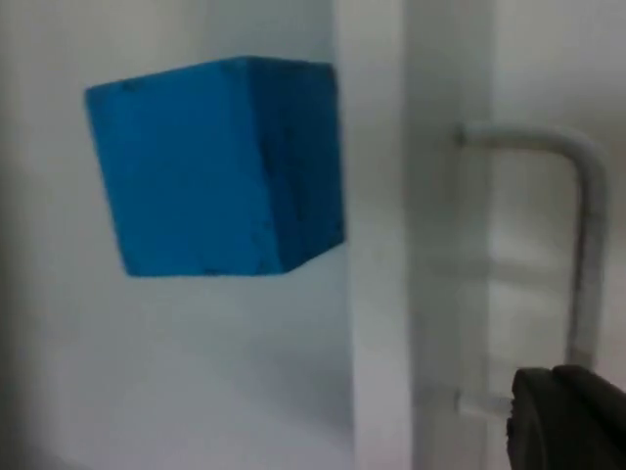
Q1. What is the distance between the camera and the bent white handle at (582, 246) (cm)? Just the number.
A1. 15.6

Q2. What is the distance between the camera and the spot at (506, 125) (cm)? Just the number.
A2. 16.1

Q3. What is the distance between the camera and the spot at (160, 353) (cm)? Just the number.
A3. 25.4

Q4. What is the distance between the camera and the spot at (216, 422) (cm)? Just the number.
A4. 24.6

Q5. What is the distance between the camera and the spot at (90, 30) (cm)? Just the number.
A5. 23.5

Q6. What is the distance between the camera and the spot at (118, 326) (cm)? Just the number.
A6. 25.8

